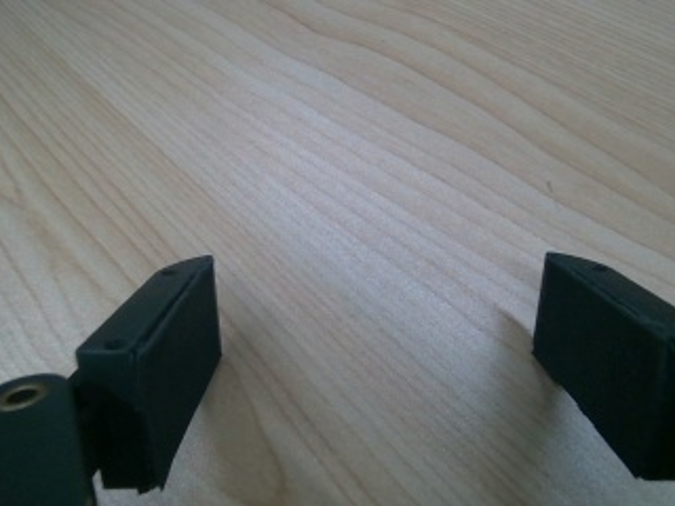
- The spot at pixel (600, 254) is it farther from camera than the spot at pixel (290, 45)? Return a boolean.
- False
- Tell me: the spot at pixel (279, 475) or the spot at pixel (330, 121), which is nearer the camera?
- The spot at pixel (279, 475), I think.
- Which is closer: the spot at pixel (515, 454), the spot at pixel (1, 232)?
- The spot at pixel (515, 454).
